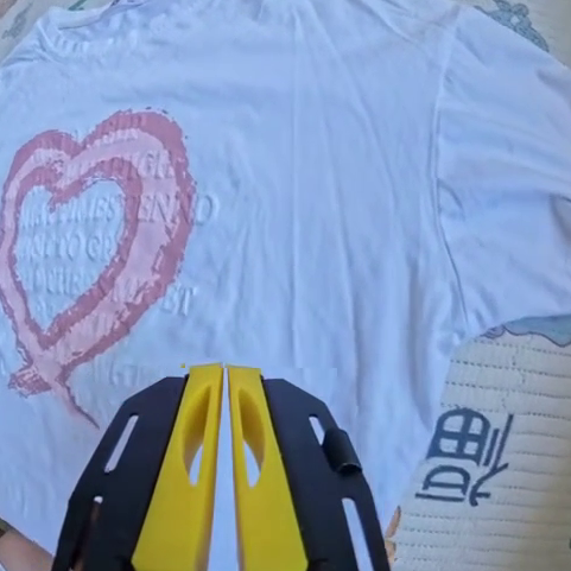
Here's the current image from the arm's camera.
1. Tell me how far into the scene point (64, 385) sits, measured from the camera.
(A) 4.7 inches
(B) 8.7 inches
B
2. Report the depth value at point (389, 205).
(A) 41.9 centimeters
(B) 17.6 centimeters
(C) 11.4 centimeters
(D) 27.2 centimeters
B
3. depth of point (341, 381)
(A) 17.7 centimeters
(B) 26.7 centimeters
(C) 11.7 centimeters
A
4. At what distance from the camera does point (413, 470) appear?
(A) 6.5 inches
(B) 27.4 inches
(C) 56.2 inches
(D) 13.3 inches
A
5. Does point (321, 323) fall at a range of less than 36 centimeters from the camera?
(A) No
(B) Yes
B
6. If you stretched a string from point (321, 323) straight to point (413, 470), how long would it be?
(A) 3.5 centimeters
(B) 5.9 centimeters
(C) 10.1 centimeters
C
